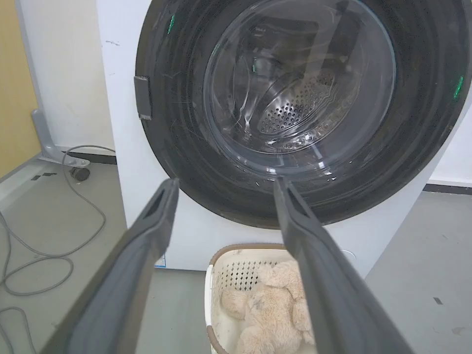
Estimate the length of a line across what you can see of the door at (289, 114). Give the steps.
Physical size ≈ 48.7 cm
Edge pixels: (139, 114), (458, 114)
Apparent size = 458 - 139 = 319 px
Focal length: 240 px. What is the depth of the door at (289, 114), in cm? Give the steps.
Distance = focal length × physical size / apparent size = 240 × 48.7 / 319 = 36.6 cm
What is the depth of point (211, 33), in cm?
34.3
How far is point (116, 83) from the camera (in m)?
0.373
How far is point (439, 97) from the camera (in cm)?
35.0
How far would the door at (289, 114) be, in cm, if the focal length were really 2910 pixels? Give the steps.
Distance = focal length × physical size / apparent size = 2910 × 48.7 / 319 = 444.3 cm
